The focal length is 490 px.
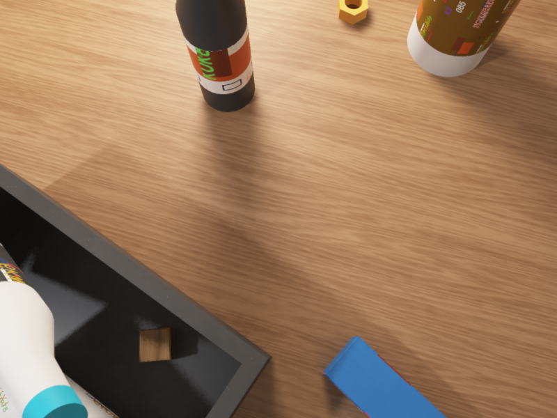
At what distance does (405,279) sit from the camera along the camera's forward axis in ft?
1.603

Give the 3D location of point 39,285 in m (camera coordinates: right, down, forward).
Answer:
(-0.240, 0.077, 0.490)

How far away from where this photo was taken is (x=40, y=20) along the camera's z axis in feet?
1.905

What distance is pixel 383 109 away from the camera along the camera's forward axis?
21.31 inches

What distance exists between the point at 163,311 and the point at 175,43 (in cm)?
30.6

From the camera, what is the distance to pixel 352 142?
1.741 feet

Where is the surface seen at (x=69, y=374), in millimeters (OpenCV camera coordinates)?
(-199, 158, 466)

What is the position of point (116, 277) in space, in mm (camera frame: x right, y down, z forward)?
(-163, 69, 491)

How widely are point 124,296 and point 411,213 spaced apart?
30.3 centimetres

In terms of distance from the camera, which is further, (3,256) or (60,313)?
(60,313)

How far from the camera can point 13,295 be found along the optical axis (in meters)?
0.324

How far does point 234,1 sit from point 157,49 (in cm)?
19.6

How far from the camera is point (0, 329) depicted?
30.4 cm

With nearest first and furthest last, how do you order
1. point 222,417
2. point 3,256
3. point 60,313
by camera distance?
point 222,417 < point 3,256 < point 60,313

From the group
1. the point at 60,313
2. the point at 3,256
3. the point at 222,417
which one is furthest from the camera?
the point at 60,313

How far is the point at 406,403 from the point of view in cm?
42.2

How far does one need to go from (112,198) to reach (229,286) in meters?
0.158

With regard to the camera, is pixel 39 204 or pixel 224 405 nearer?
pixel 224 405

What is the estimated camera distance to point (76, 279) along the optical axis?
1.610 ft

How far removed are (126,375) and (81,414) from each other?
0.196 m

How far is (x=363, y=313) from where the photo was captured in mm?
480

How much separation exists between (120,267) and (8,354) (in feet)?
0.328
